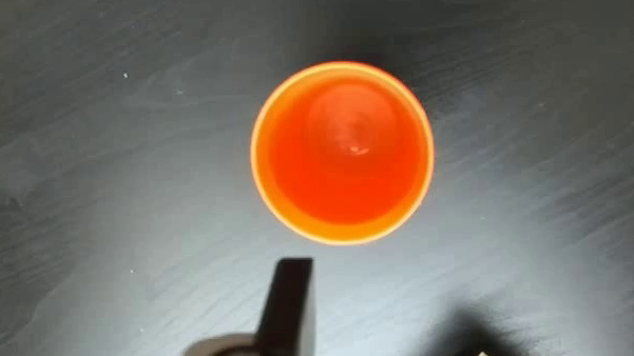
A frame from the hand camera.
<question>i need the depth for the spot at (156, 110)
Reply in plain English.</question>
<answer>The distance from the camera to the spot at (156, 110) is 431 mm.</answer>
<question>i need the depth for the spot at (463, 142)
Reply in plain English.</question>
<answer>The distance from the camera to the spot at (463, 142) is 423 mm.</answer>
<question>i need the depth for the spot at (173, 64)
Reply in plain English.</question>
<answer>The distance from the camera to the spot at (173, 64) is 426 mm.</answer>
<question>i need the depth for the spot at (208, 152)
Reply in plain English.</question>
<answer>The distance from the camera to the spot at (208, 152) is 433 mm.</answer>
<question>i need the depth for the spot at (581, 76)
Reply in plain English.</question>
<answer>The distance from the camera to the spot at (581, 76) is 413 mm.</answer>
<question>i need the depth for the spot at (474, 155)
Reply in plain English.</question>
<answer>The distance from the camera to the spot at (474, 155) is 424 mm.</answer>
